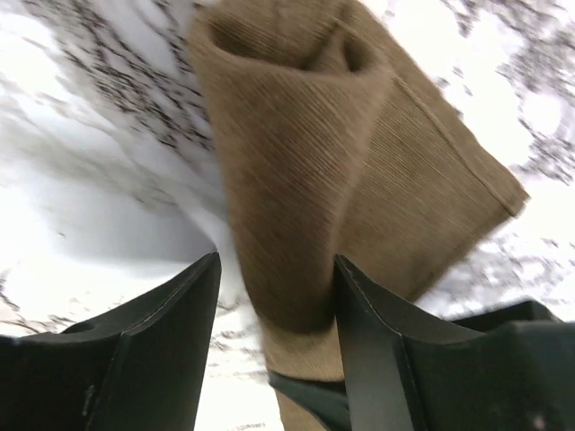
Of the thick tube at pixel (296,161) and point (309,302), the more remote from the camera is point (309,302).
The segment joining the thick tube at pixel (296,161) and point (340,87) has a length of 0.9 inches.
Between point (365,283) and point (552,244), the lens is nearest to point (365,283).
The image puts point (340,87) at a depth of 3.9 inches.
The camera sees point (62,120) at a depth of 3.9 inches.
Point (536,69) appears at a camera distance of 5.8 inches.
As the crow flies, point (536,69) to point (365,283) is 4.9 inches.
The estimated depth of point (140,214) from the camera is 5.0 inches.
